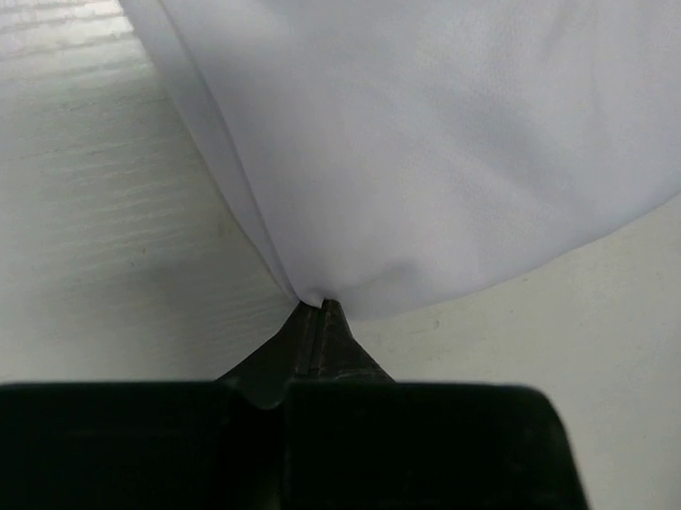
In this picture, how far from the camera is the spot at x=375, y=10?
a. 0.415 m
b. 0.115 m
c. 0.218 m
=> b
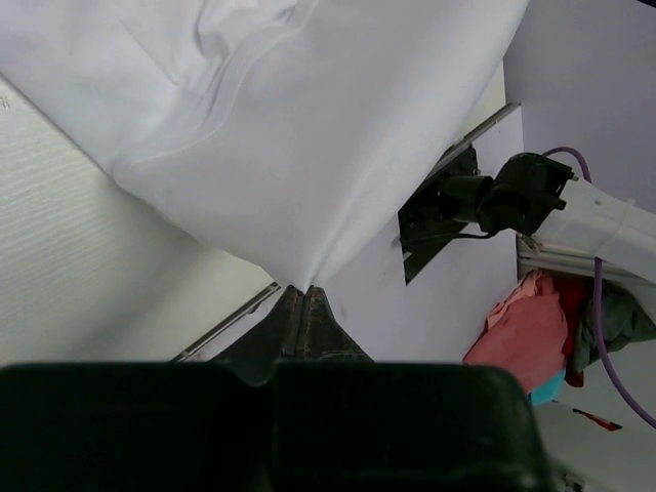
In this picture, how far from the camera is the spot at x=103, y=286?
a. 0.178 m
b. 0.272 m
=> b
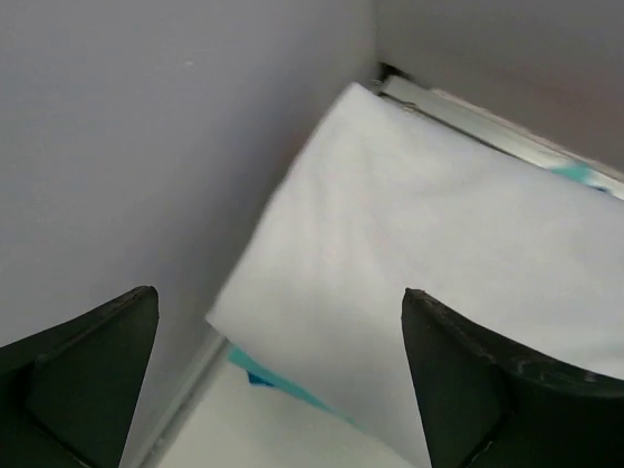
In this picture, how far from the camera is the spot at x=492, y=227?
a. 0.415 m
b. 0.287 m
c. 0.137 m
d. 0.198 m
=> b
